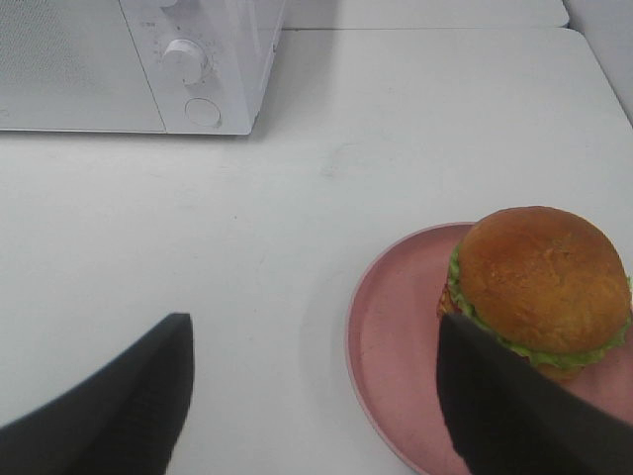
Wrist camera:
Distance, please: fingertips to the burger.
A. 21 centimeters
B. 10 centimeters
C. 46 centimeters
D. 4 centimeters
A.
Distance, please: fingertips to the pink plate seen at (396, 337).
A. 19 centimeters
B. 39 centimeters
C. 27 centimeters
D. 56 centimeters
C.
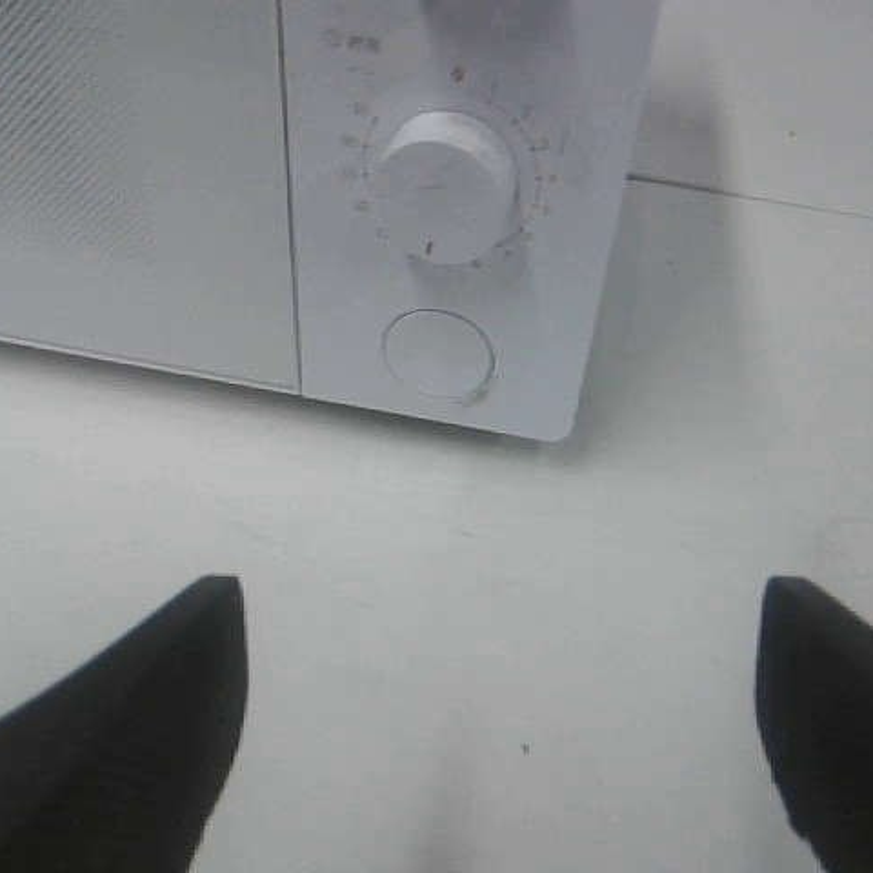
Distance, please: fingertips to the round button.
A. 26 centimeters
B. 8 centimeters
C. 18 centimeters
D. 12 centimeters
C.
